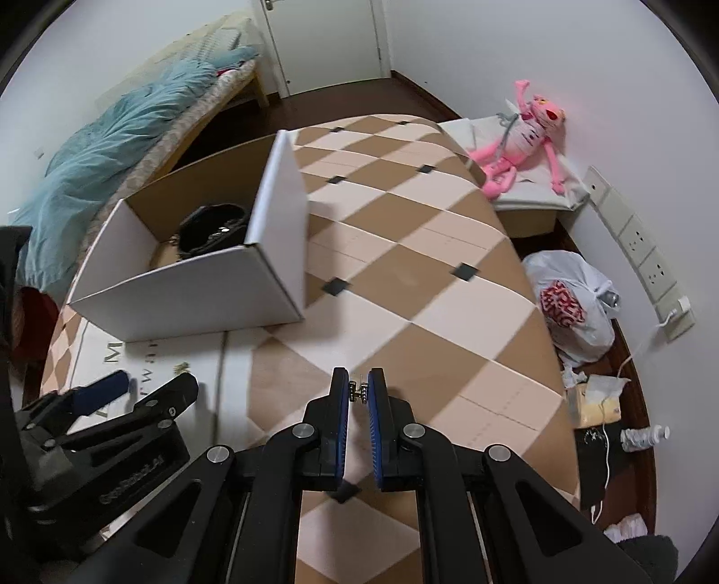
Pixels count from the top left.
- Euclidean the plastic bag at (571, 306)–the surface at (171, 433): 584 mm
- the surface at (277, 92) vs the pink plush toy at (525, 130) farther: the surface at (277, 92)
- depth at the plastic bag at (571, 306): 411 mm
